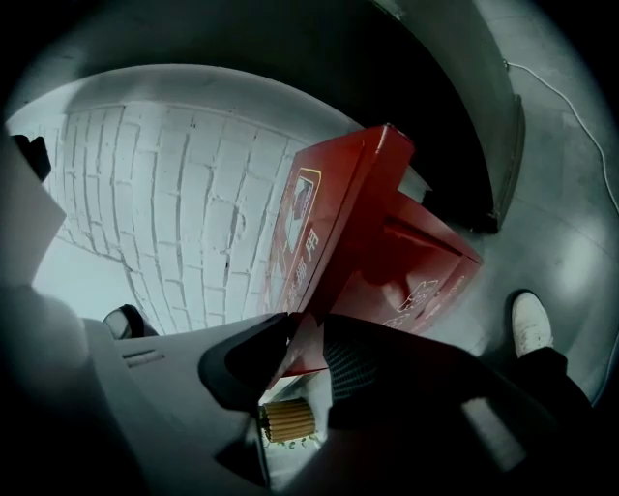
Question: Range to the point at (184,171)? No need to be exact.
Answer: Estimated at 0.21 meters.

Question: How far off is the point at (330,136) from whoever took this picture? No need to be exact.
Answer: Maybe 0.24 meters.

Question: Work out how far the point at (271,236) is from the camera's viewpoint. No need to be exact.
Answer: Around 0.34 meters.

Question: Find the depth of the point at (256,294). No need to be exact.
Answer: The point at (256,294) sits about 0.41 meters away.

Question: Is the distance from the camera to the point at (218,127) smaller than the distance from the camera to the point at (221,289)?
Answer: Yes

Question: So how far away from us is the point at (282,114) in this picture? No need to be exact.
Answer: Estimated at 0.21 meters.

